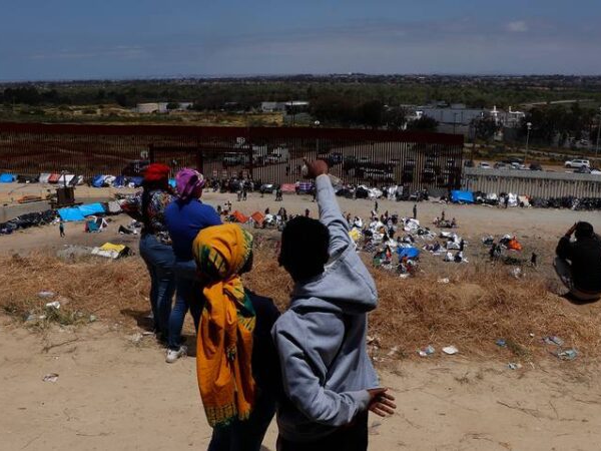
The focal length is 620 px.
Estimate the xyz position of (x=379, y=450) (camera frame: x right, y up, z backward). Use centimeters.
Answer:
(45, -130, -357)

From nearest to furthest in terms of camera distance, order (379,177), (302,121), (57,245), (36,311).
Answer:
(36,311), (57,245), (379,177), (302,121)

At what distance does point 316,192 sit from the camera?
263 cm

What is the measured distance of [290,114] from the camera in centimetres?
7112

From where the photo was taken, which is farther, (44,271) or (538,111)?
(538,111)

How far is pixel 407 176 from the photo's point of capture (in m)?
22.8

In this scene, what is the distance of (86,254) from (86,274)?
423 centimetres

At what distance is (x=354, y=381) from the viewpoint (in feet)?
7.12

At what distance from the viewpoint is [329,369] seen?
6.91 feet

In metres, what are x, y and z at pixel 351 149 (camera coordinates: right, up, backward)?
(1.96, 2.93, -23.88)

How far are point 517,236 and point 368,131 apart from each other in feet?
27.5

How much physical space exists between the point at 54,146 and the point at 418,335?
23.6 m

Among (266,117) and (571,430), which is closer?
(571,430)

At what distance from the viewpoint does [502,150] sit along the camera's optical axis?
186 feet

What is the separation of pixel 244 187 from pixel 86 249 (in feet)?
32.9

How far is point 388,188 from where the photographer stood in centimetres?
2199

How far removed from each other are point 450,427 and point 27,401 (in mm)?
2777

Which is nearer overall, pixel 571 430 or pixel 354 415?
pixel 354 415

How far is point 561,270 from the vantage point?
21.0ft

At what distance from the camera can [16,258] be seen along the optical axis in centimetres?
708

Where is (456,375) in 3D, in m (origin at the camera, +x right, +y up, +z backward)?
(1.14, -1.10, -4.53)

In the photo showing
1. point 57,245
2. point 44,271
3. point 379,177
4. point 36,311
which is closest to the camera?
point 36,311

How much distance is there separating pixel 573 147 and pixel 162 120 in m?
42.0
